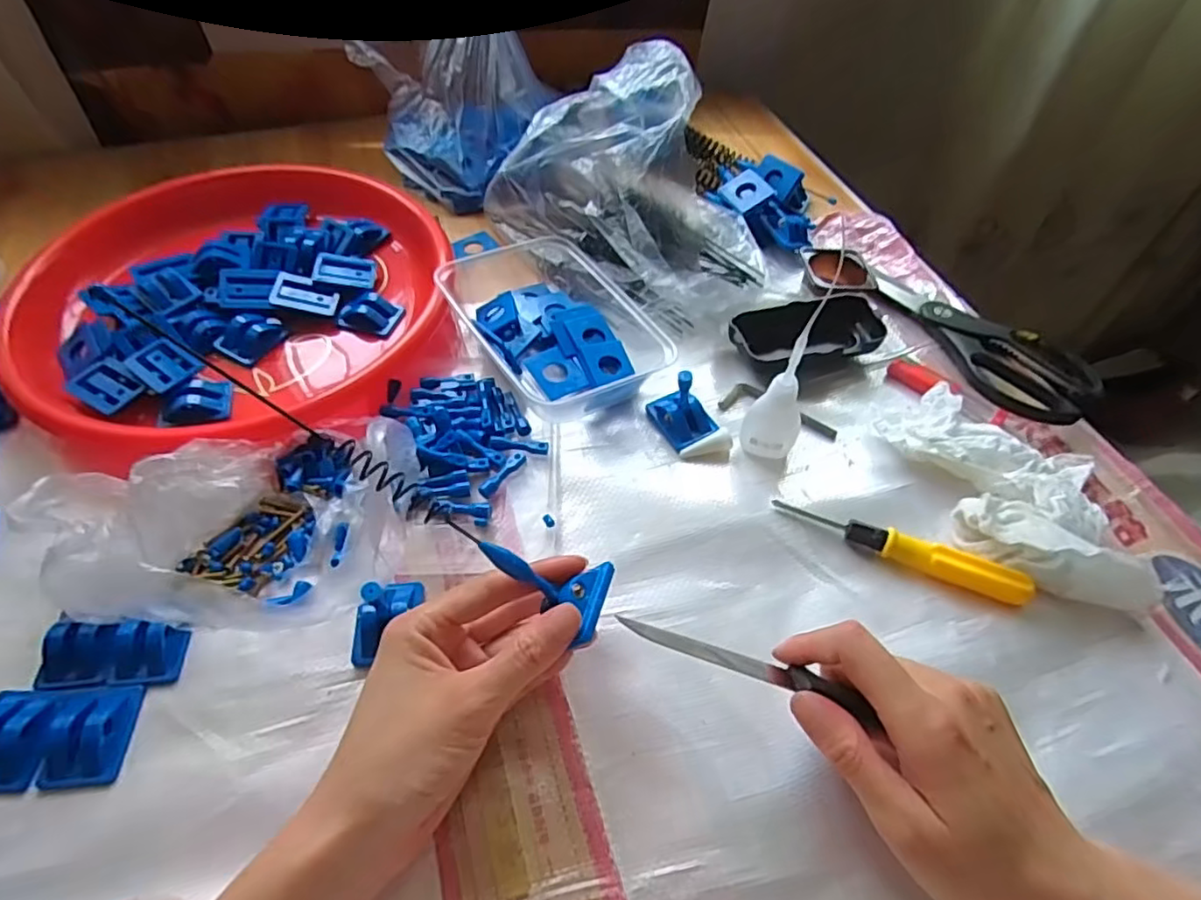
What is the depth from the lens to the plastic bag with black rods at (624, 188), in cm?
49.1
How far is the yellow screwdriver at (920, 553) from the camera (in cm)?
36.3
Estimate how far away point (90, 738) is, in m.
0.289
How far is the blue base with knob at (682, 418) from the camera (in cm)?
41.2
